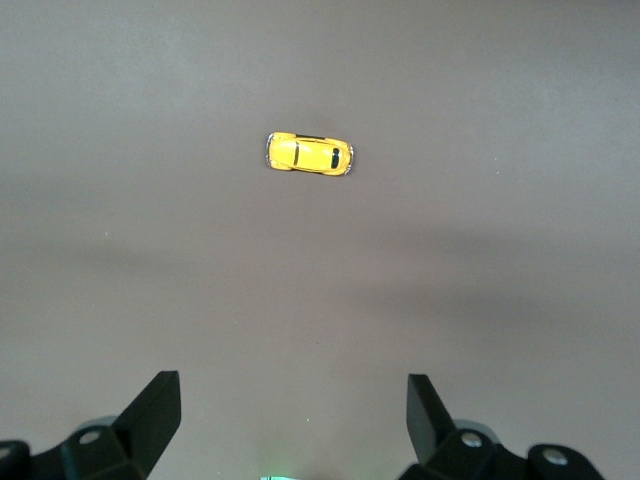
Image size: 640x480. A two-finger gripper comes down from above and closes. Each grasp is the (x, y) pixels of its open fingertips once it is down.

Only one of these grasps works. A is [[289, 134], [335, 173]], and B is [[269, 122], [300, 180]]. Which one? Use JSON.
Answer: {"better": "B", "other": "too_narrow"}

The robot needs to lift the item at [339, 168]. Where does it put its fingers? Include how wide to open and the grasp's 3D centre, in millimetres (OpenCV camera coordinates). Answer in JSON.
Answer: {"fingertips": [[307, 177], [312, 128]], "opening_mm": 64, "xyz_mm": [-17, -116, 511]}

